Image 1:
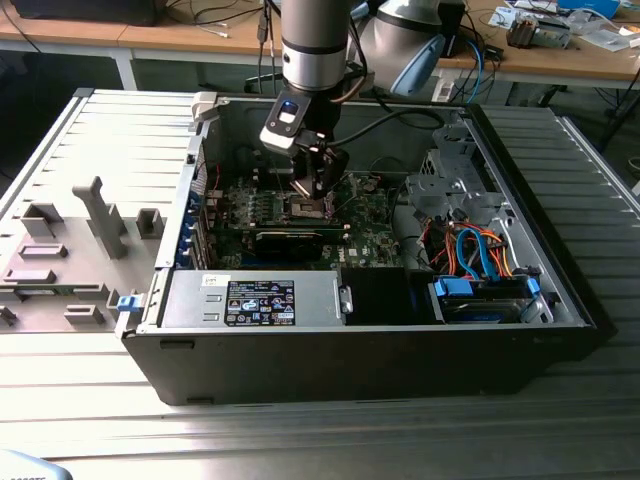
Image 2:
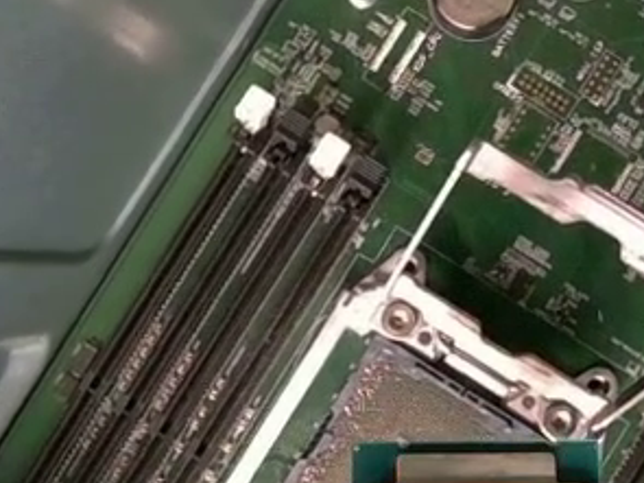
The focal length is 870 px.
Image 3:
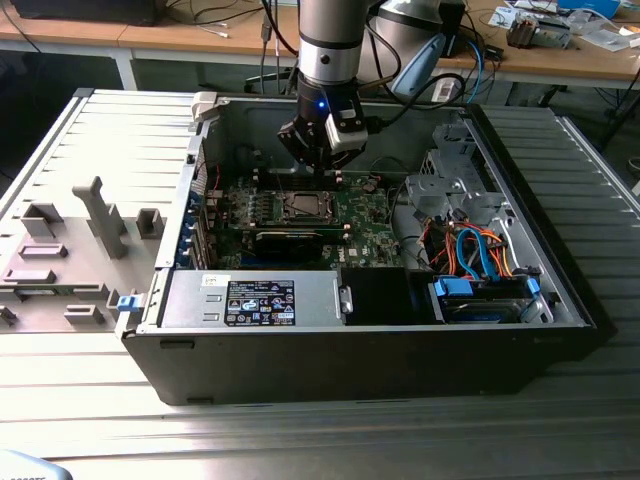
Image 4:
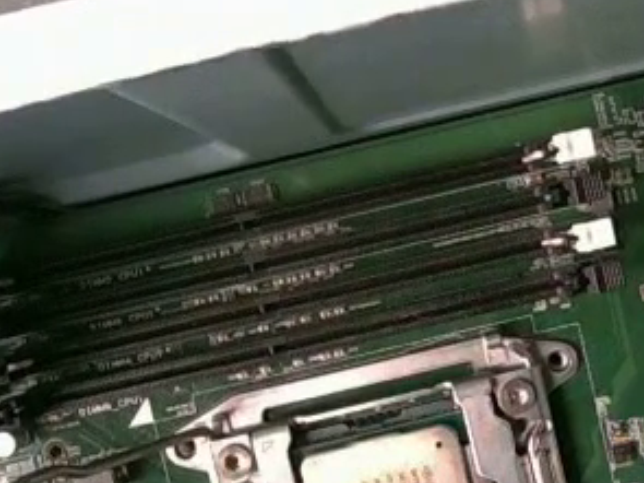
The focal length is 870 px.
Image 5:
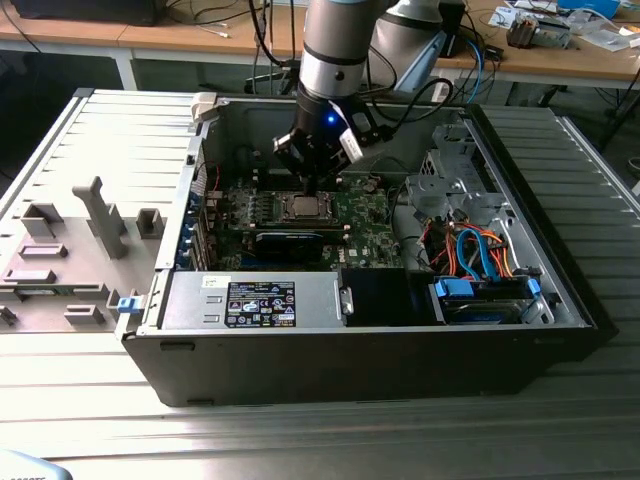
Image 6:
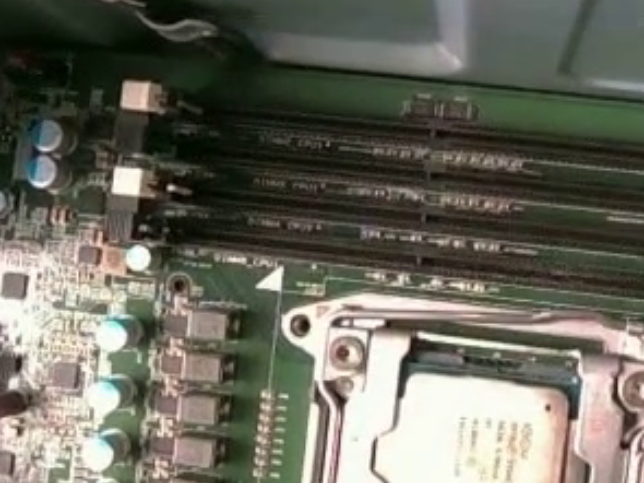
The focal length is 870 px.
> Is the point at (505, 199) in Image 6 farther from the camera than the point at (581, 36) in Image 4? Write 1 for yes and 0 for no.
1
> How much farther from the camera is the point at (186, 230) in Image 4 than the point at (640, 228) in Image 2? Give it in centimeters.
6.6 centimeters.
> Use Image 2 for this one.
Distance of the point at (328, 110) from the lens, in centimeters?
21.8 centimeters.
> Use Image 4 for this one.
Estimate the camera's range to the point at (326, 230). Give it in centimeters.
21.1 centimeters.
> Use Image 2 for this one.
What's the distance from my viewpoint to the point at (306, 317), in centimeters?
21.6 centimeters.
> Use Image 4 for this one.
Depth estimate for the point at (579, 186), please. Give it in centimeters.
19.2 centimeters.
